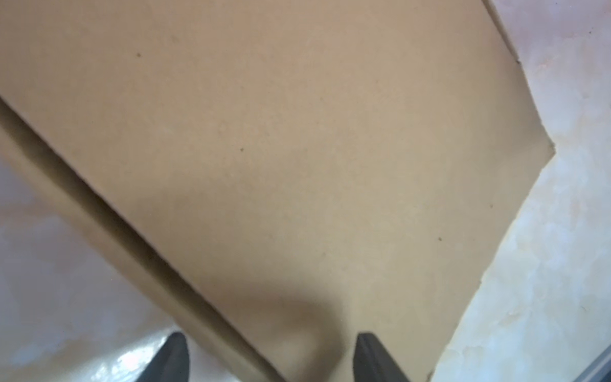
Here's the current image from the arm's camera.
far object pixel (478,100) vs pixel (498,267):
pixel (498,267)
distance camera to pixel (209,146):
8.3 centimetres
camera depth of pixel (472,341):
22.9 centimetres
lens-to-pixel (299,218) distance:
9.7 centimetres
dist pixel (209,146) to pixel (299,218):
3.2 centimetres
